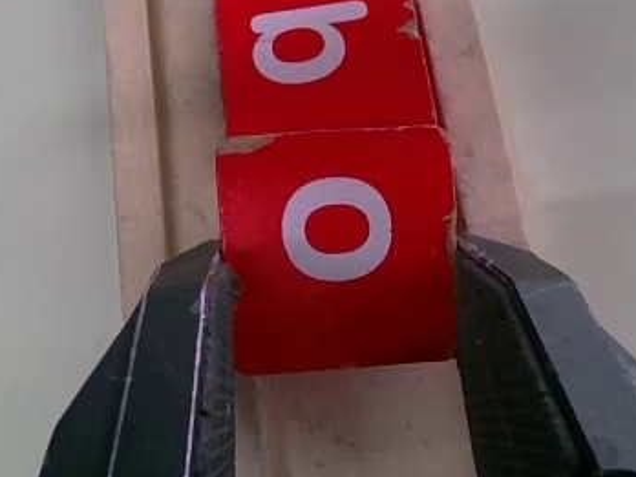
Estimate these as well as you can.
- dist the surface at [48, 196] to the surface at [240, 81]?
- about 3.7 centimeters
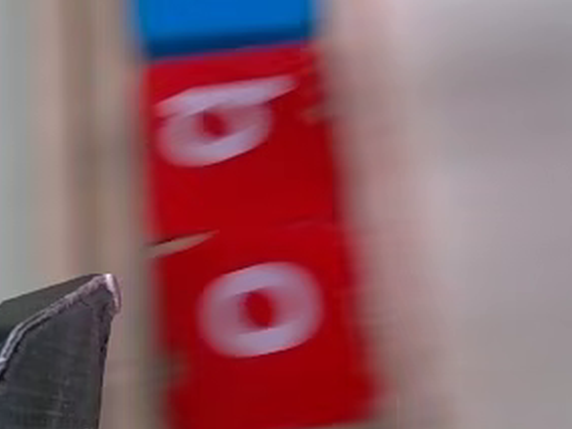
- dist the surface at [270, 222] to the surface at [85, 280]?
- about 3.3 centimeters
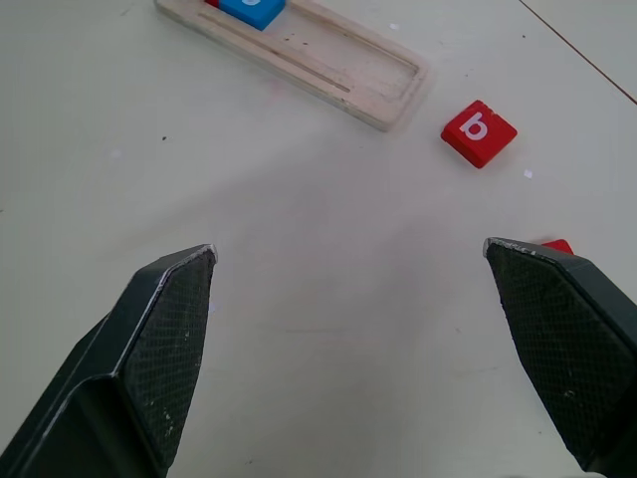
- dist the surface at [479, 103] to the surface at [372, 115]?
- about 6.0 centimeters
